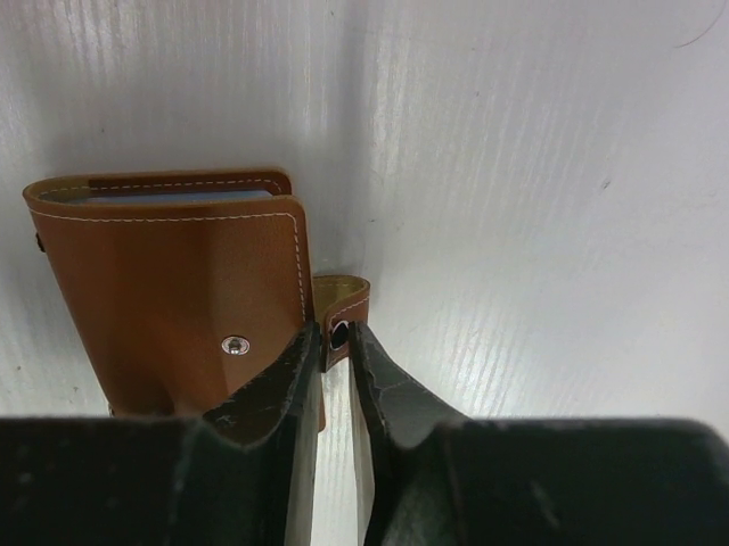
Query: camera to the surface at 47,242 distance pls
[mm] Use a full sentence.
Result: From the lens, the surface at 47,242 is about 127 millimetres away.
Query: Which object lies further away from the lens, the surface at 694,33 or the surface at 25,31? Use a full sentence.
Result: Of the pair the surface at 694,33 and the surface at 25,31, the one farther out is the surface at 694,33.
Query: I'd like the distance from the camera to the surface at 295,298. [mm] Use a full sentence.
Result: The surface at 295,298 lies at roughly 137 millimetres from the camera.
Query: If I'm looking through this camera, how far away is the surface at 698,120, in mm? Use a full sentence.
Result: In camera coordinates, the surface at 698,120 has a depth of 155 millimetres.
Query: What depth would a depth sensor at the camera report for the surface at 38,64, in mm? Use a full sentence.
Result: The range from the camera to the surface at 38,64 is 119 millimetres.
